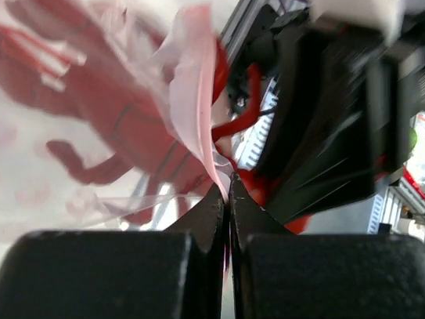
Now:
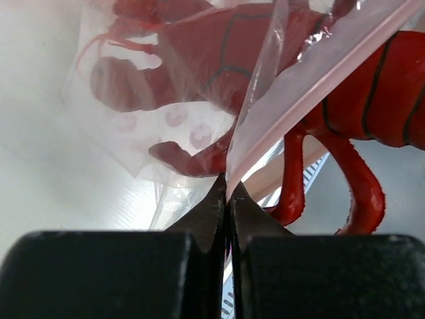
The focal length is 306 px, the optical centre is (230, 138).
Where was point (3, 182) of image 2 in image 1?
out of view
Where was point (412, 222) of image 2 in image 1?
hidden
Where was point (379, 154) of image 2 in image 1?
hidden
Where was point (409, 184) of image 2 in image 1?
hidden
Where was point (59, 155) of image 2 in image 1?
out of view
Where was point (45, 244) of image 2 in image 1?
on the gripper
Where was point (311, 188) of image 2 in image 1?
hidden
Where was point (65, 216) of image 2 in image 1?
out of view
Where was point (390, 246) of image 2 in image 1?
on the gripper
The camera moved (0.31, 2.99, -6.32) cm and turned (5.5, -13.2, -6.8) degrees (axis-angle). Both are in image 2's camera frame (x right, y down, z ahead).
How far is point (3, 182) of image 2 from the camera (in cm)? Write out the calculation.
Match in image 1: out of view, so can't triangulate
Depth by eye ~ 33.4 cm
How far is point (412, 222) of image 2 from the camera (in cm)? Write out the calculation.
Match in image 1: hidden, so can't triangulate
Depth by eye ~ 60.2 cm
